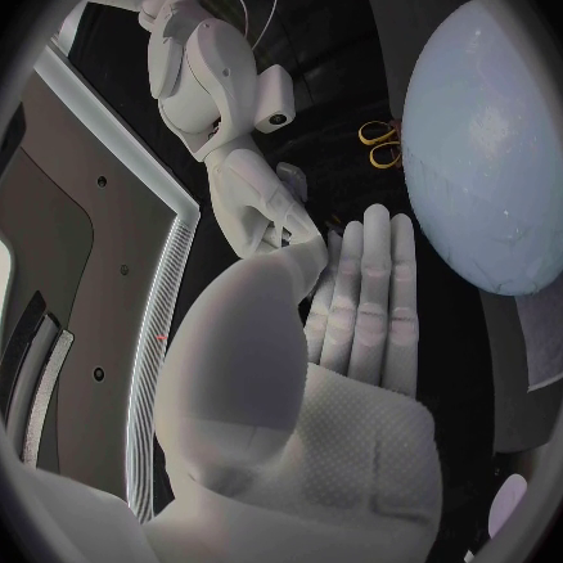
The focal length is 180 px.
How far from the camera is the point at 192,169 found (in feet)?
4.180

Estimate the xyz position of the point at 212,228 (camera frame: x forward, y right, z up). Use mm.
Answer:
(1362, -573, 355)

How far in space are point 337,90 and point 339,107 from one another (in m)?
0.092

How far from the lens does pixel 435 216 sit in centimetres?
8.5

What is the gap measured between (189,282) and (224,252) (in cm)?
40.9

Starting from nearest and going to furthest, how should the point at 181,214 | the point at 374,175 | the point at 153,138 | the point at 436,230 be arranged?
the point at 436,230 < the point at 374,175 < the point at 153,138 < the point at 181,214

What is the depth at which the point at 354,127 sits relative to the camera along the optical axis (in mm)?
857

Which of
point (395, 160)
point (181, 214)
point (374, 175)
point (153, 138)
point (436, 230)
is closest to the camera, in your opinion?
point (436, 230)

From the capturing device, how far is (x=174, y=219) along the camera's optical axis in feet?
4.376

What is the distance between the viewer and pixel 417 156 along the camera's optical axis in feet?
0.279

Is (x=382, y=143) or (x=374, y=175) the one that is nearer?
(x=382, y=143)

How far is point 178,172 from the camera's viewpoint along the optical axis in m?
1.307

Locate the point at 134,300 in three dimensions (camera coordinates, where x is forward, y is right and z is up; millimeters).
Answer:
(1006, -1072, -110)

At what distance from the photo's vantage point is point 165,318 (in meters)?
1.211

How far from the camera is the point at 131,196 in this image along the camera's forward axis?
98.4 centimetres

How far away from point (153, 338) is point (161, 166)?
1.164 meters

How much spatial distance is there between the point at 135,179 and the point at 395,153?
162.1 cm

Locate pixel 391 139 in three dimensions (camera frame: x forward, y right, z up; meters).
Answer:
(0.277, 0.231, 0.238)

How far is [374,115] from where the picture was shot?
76.4 cm

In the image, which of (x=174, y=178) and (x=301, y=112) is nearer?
(x=301, y=112)

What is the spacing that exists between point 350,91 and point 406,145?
44.33 inches

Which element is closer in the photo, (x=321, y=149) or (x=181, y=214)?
(x=321, y=149)

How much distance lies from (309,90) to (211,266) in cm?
116.0
